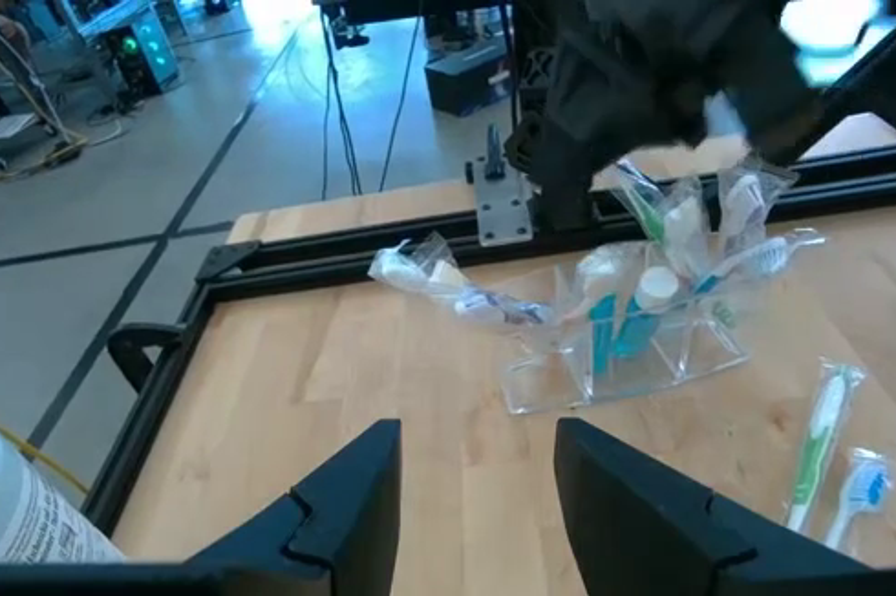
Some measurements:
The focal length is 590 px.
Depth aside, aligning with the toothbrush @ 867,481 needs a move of 23.6 cm to the right and 13.1 cm down.
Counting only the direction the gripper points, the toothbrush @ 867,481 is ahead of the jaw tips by 18.0 cm.
